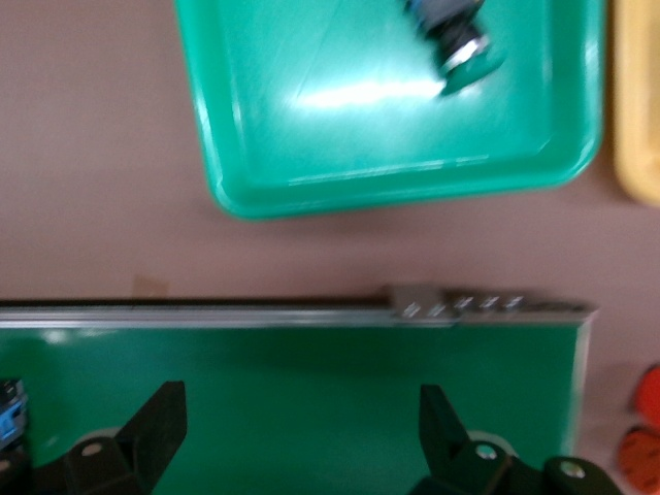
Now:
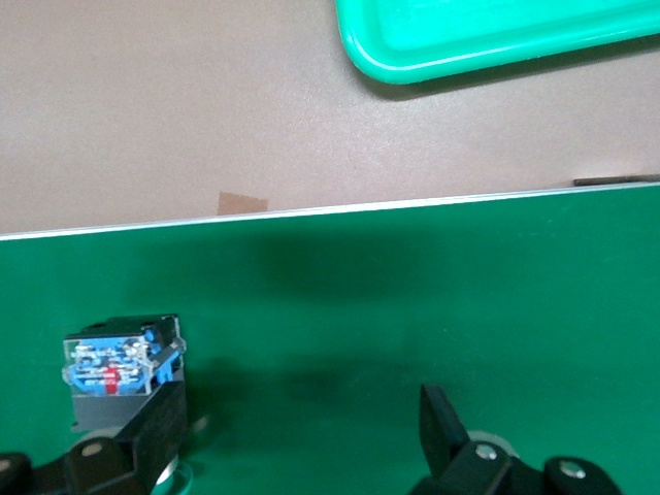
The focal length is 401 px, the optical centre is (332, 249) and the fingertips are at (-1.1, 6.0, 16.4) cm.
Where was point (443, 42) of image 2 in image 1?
[293, 183]
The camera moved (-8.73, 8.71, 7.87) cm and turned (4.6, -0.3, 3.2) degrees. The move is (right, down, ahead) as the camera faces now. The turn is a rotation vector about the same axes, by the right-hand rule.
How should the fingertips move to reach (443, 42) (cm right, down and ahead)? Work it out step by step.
Same point in image 1: (293, 183)
Lens distortion: small
Corrected for the turn = (293, 183) rotated by (-4.6, 0.3, -3.2) degrees = (293, 218)
Shift in y = 218 - 42 = 176 px
Pixels from centre = 218 - 249 = -31 px
Depth = (focal length * move down - pixels from centre * move ahead) / shift = (401 * 8.71 - (-31) * 7.87) / 176 = (3492.71 - (-243.97)) / 176 = 3736.68 / 176 = 21.2 cm
Right of the camera = (x - centre x) * depth / focal length = (443 - 332) * 21.2 / 401 = 5.9 cm
Down from the camera = (y - centre y) * depth / focal length = (42 - 249) * 21.2 / 401 = -10.9 cm
From the fingertips = (right, down, depth) - fingertips = (5.9, -10.9, 21.2) - (-1.1, 6.0, 16.4) = (7.0, -16.9, 4.8) cm
Between the fingers? no
